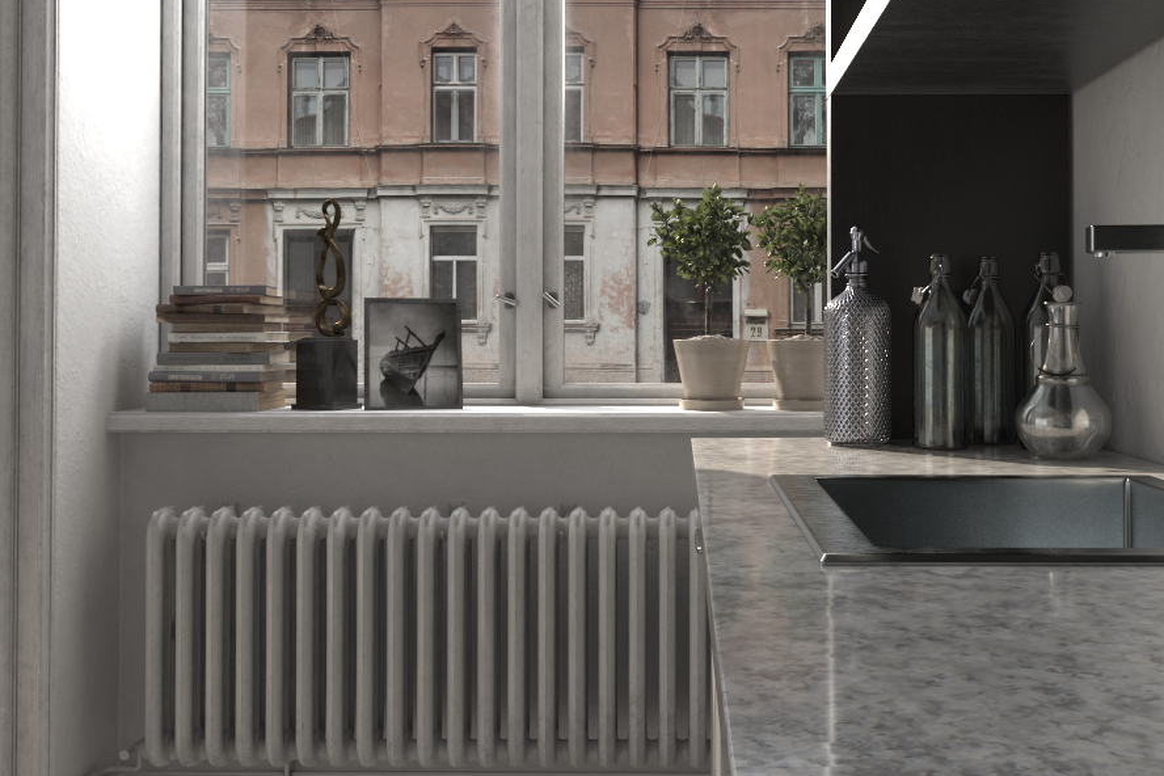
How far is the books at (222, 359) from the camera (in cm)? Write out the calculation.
Edges: (156, 359), (287, 358)
True size ≈ 30.3 cm
Size in pixels = sqrt((287 - 156)^2 + (359 - 358)^2) = 131 px
Focal length ≈ 1160 px
Depth = focal length * true size / size in pixels = 1160 * 30.3 / 131 = 268.3 cm
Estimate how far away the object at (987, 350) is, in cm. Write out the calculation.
Edges: (987, 256), (995, 444)
True size ≈ 30.4 cm
Size in pixels = sqrt((995 - 987)^2 + (444 - 256)^2) = 188 px
Depth = focal length * true size / size in pixels = 1160 * 30.4 / 188 = 187.6 cm
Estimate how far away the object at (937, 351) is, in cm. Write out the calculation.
Edges: (940, 254), (940, 449)
True size ≈ 30.4 cm
Size in pixels = 449 - 254 = 195 px
Depth = focal length * true size / size in pixels = 1160 * 30.4 / 195 = 180.8 cm
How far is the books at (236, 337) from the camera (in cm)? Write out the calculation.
Edges: (167, 337), (289, 337)
True size ≈ 28.2 cm
Size in pixels = 289 - 167 = 122 px
Depth = focal length * true size / size in pixels = 1160 * 28.2 / 122 = 268.1 cm
